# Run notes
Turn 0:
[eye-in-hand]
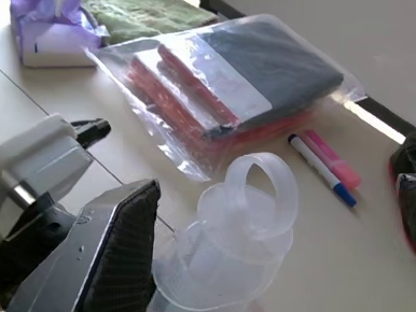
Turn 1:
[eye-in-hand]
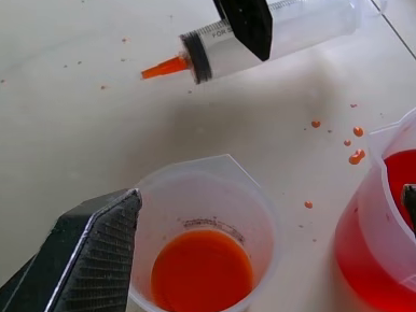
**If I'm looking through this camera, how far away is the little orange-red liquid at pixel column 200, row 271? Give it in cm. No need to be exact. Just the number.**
25

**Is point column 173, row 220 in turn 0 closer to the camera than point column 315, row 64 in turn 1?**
nope

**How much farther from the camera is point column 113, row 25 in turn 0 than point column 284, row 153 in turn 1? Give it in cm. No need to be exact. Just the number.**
32

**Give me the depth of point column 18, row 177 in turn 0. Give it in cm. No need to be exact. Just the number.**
16

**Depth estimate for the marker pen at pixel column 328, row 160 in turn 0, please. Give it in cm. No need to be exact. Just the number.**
52

